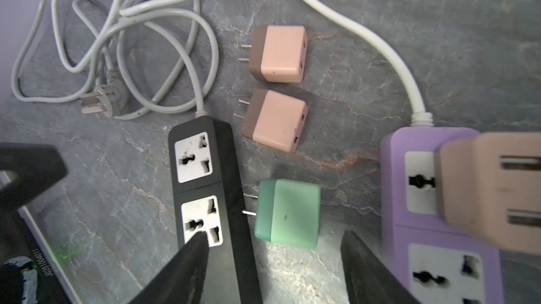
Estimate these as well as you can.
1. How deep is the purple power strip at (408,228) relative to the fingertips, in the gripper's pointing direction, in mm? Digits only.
18
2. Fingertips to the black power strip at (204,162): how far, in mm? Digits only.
98
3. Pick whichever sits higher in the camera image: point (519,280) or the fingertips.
the fingertips
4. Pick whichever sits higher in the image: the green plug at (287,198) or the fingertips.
the green plug at (287,198)
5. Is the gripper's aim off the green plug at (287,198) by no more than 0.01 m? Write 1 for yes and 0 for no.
0
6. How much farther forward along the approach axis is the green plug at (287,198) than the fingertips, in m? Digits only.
0.047
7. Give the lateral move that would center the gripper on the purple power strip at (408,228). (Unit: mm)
right: 80
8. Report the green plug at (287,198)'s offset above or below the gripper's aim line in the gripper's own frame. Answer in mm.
down: 20
